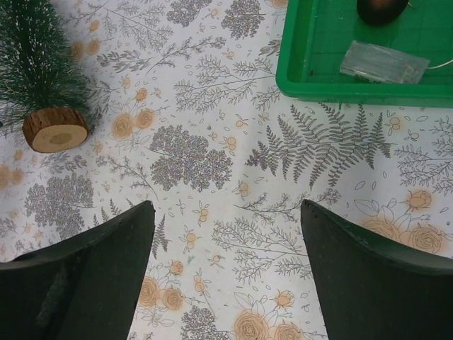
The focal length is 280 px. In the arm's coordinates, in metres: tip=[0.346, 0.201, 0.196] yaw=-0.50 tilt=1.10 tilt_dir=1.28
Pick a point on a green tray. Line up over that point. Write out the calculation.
Green tray: at (321, 27)
Spot straight below the gripper: (287, 217)
Gap right in the picture ~ 0.054 m
Gap up in the picture ~ 0.221 m
Picture right, in the arm's axes = (cos(yaw), sin(yaw)) = (cos(-0.50), sin(-0.50)) = (0.878, -0.479)
Picture up, in the arm's axes = (-sin(yaw), cos(yaw)) = (0.479, 0.878)
Move = gap right * picture right + gap up * picture up = 0.054 * (0.878, -0.479) + 0.221 * (0.479, 0.878) = (0.153, 0.168) m
Target = tip + move = (0.346, 0.201) + (0.153, 0.168) = (0.499, 0.369) m
Length of the move = sqrt(0.153**2 + 0.168**2) = 0.227 m
Lined up to begin with (within 0.02 m)? 0.227 >= 0.02, so no
